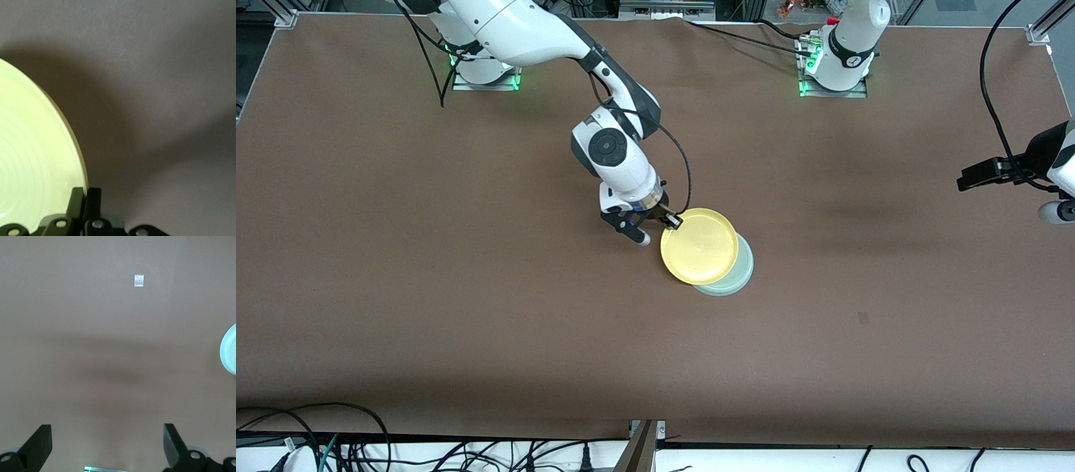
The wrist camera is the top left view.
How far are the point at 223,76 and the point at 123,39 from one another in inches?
2.93

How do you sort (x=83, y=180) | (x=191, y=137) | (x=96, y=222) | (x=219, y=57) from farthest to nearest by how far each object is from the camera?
1. (x=191, y=137)
2. (x=219, y=57)
3. (x=83, y=180)
4. (x=96, y=222)

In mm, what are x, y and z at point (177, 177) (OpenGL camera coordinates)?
(46, -46, -214)

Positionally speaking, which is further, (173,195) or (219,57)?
(173,195)

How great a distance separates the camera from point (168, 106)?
200mm

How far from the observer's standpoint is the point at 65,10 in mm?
196

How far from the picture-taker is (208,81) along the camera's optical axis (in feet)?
0.618

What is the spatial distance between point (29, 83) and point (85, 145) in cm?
7.9

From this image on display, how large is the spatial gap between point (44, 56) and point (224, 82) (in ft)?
0.445

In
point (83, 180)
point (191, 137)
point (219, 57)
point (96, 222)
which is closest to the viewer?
point (96, 222)

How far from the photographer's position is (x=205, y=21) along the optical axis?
17.8 cm

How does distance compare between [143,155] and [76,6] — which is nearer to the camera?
[76,6]

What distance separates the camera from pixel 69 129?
161 millimetres

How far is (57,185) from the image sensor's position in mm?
191

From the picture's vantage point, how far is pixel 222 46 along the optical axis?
180 millimetres

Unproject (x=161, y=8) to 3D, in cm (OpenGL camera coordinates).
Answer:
(3.0, 7.4, -18.1)

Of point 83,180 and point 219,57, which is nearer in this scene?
point 83,180

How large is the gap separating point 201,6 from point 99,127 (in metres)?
0.114

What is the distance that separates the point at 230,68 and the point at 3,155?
17.7 cm

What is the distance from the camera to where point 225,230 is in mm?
218

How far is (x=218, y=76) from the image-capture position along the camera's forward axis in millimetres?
186

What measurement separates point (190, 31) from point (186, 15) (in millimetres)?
10

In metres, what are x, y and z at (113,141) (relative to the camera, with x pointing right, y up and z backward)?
(-0.004, -0.019, -0.218)
